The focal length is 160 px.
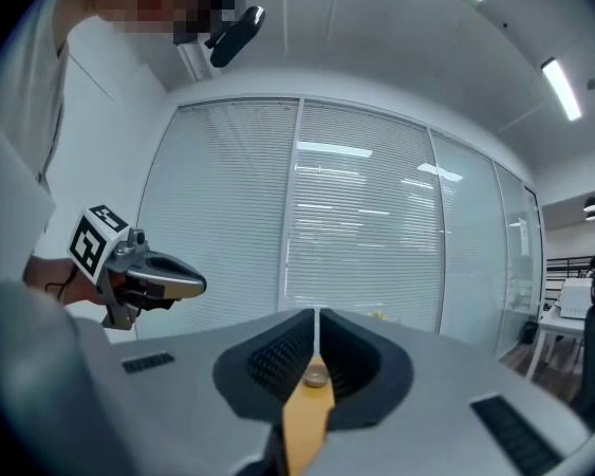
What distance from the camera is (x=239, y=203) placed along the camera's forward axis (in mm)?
896

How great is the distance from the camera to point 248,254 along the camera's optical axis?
870 mm

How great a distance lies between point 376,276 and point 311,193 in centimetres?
62.8

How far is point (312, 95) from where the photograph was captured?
947mm

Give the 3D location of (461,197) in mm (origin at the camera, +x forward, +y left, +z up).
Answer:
(880, -1323, 323)

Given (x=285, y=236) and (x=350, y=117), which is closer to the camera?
(x=285, y=236)

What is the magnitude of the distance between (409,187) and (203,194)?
1347mm

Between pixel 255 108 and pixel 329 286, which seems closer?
pixel 329 286

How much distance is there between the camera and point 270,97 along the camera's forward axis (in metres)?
0.955

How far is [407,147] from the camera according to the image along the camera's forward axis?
3.049 feet

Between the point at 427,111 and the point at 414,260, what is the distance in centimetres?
144.0

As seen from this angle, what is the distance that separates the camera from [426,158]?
3.018 feet

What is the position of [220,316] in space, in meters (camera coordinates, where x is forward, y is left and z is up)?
(0.834, 0.448, -0.450)

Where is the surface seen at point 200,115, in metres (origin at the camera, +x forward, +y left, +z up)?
(0.969, 0.789, 0.936)

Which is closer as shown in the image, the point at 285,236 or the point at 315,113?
the point at 285,236

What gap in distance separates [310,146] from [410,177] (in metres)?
0.732

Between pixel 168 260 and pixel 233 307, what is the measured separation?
2.459 feet

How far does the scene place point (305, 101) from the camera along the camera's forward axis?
961 mm

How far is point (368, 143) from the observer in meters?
0.933

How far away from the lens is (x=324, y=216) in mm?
889

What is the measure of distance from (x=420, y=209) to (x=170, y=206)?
165.6cm
